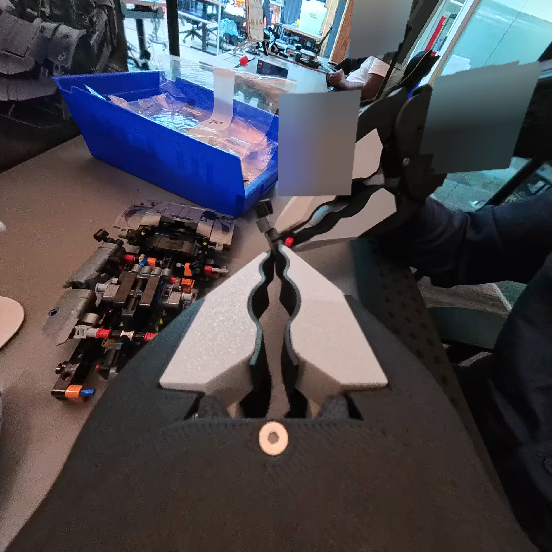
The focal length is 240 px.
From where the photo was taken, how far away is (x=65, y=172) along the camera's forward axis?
345 millimetres

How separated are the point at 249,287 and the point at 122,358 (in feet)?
0.50

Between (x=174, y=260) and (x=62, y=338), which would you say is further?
(x=174, y=260)

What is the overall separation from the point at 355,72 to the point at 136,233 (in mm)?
2185

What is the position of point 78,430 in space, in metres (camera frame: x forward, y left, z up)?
(0.168, 0.141, -0.110)

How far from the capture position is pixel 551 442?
8.90 inches

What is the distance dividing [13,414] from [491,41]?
4651 mm

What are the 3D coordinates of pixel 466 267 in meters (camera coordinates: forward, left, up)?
(0.354, -0.286, 0.013)

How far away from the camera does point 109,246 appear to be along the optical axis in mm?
225

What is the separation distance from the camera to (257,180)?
1.184 feet

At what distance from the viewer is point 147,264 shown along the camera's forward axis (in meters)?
0.25

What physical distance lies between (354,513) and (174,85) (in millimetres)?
604

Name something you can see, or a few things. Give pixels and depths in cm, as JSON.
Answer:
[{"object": "half-built lego car", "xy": [140, 286], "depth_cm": 18.4}, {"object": "blue plastic bin", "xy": [164, 152], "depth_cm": 32.1}, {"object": "thin grey-and-black lego rod", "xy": [266, 223], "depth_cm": 14.3}, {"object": "grey table", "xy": [34, 213], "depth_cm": 28.3}]

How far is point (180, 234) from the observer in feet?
0.88

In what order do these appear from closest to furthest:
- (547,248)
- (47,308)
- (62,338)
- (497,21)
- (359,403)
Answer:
(359,403), (62,338), (47,308), (547,248), (497,21)

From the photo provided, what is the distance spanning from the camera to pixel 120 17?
0.44 metres

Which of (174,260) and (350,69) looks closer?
(174,260)

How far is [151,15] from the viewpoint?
2458 mm
